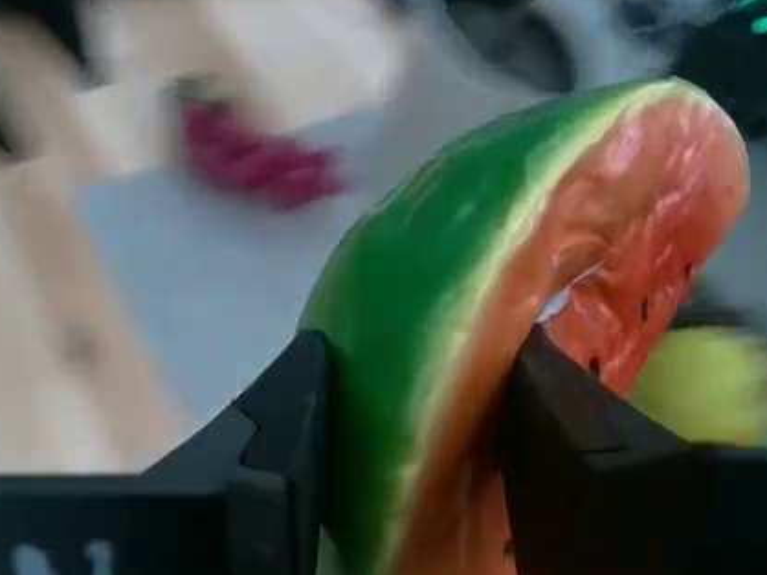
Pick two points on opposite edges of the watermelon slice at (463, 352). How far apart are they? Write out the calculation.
Real size: about 8.9 cm
Endpoints: (340, 552), (628, 84)
Size in pixels = sqrt((628 - 340)^2 + (552 - 84)^2) = 550 px
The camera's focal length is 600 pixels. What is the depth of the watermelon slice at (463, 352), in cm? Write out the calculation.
Depth = focal length * real size / size in pixels = 600 * 8.9 / 550 = 9.7 cm
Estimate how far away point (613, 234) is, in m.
0.106
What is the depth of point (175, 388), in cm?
33.3
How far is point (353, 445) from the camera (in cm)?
8.5
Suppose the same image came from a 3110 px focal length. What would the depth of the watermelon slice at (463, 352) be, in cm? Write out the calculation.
Depth = focal length * real size / size in pixels = 3110 * 8.9 / 550 = 50.3 cm
